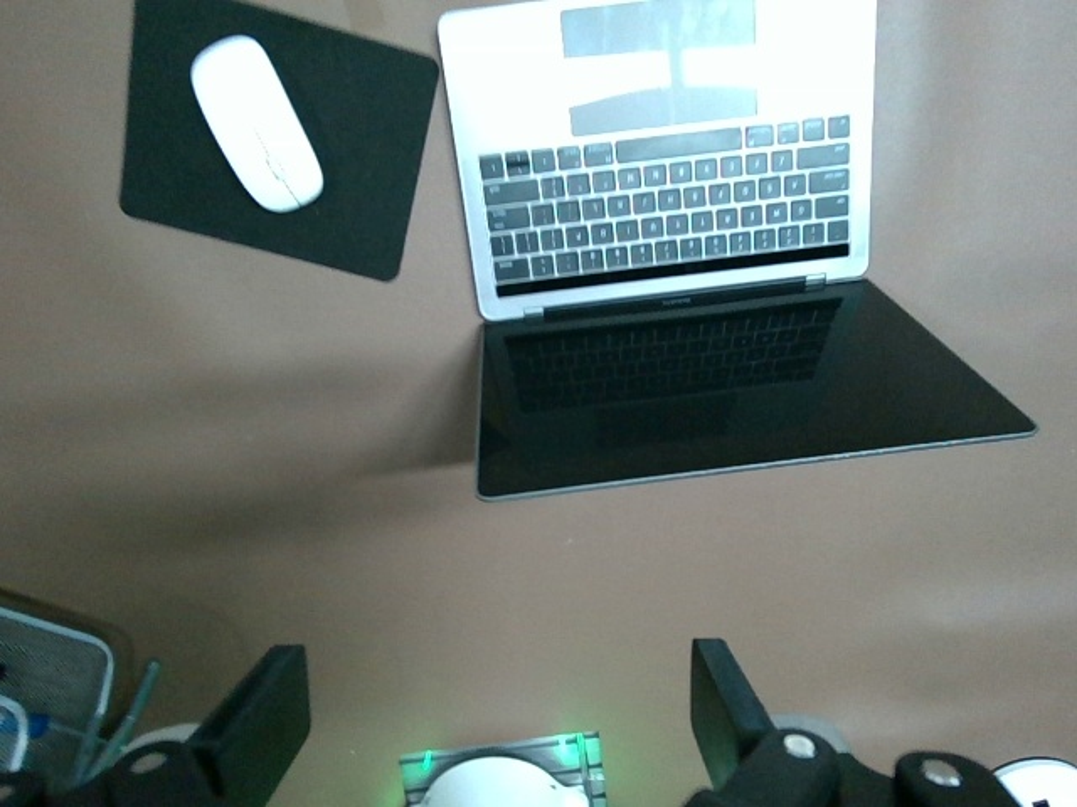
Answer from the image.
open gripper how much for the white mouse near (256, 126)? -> Measured across, the white mouse near (256, 126) comes to 56 millimeters.
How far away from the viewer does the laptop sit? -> Looking through the camera, the laptop is about 473 millimeters away.
